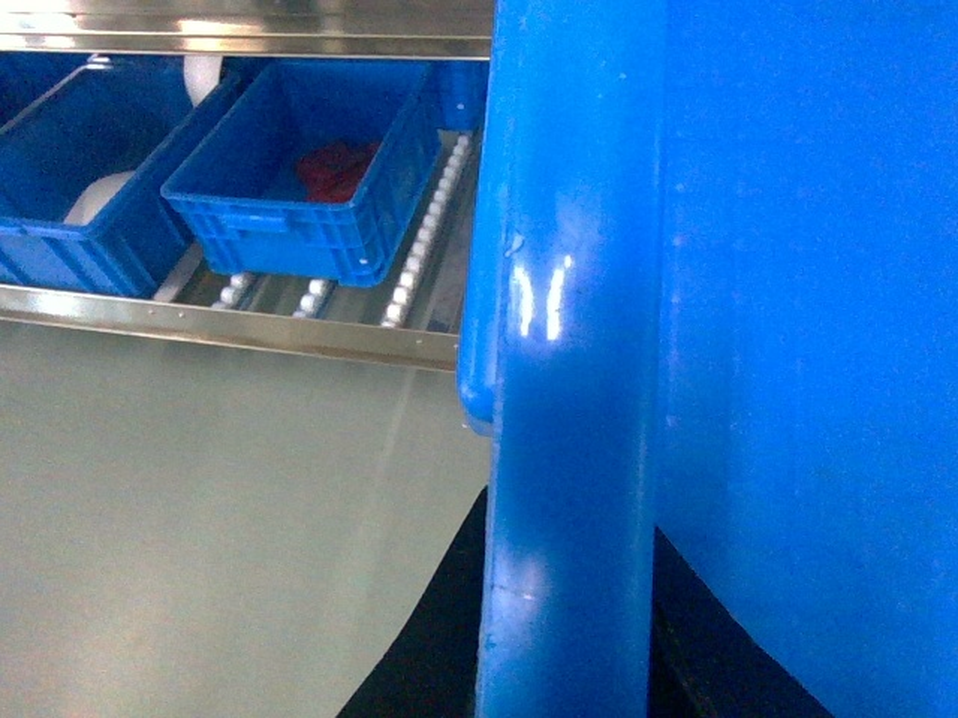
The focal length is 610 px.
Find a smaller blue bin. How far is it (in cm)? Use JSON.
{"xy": [357, 231], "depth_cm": 86.7}
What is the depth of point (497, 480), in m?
0.064
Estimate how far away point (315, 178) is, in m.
1.085
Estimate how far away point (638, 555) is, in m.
0.065
